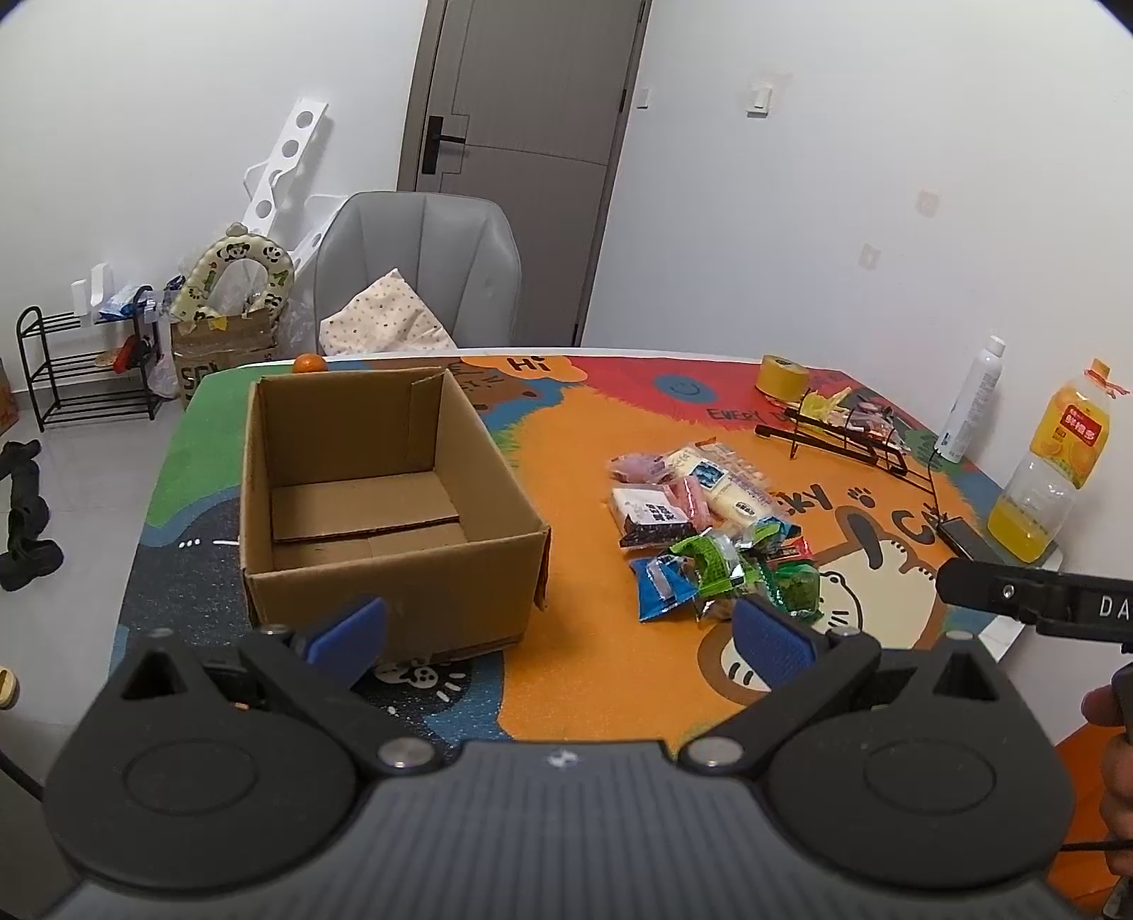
**Question:** Estimate the camera's range to the taped brown cardboard carton seen at (375, 483).
a) 84.4cm b) 335.8cm c) 42.3cm d) 168.3cm
**Answer:** c

**Question:** Hey, how wide's the blue packet seen at (663, 589)?
a) 7.6cm b) 3.8cm
**Answer:** b

**Question:** Guess how far the blue packet seen at (663, 589) is from the lens.
a) 56.4cm b) 36.1cm
**Answer:** b

